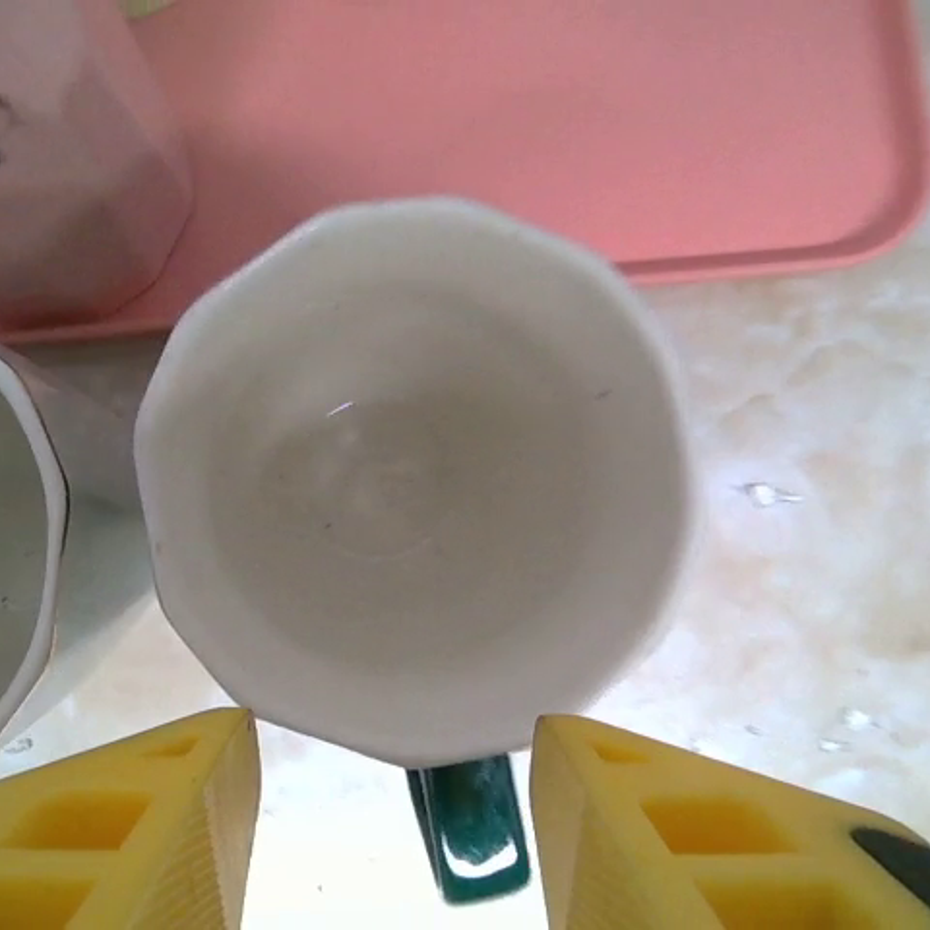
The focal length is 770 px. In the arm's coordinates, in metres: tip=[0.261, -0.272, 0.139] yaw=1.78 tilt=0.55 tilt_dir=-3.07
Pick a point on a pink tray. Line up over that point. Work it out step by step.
Pink tray: pixel (694, 136)
Where the gripper would land: (387, 722)
Gap right in the image ≈ 0.102 m
Gap up in the image ≈ 0.151 m
Image right, in the arm's axes = (cos(yaw), sin(yaw)) = (cos(1.78), sin(1.78)) = (-0.208, 0.978)
Image up, in the arm's axes = (-sin(yaw), cos(yaw)) = (-0.978, -0.208)
Move = gap right × image right + gap up × image up = 0.102 × (-0.208, 0.978) + 0.151 × (-0.978, -0.208) = (-0.169, 0.068) m
Target = tip + move = (0.261, -0.272) + (-0.169, 0.068) = (0.092, -0.204) m
Length of the move = √((-0.169)² + 0.068²) = 0.182 m
Lined up already (within 0.02 m)? 0.182 ≥ 0.02, so no
